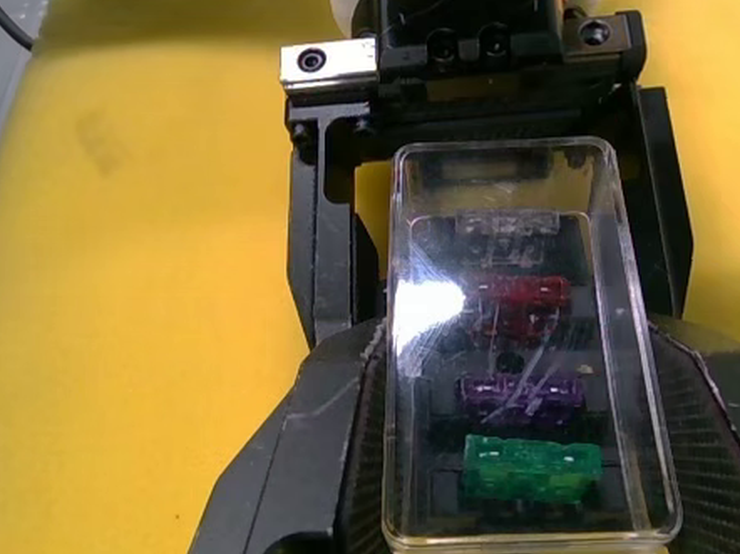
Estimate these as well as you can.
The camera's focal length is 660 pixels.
For horizontal centring in the photo, must the green fuse @ x=504, y=469 travel left or right? Left.
Tell me: right or left, which way does the purple fuse @ x=493, y=399 have to move to be centred across the width of the photo? Left.
